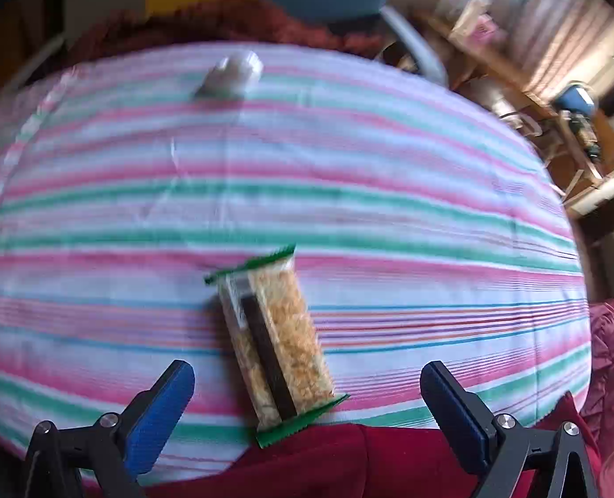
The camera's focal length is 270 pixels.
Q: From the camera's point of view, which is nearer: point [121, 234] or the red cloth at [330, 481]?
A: red cloth at [330, 481]
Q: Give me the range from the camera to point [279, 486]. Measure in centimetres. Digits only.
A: 9.4
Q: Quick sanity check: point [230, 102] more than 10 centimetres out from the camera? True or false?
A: true
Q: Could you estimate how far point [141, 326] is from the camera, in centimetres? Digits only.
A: 15.4
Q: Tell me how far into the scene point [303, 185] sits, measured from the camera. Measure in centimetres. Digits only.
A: 22.6
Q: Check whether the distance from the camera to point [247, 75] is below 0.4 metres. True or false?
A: true
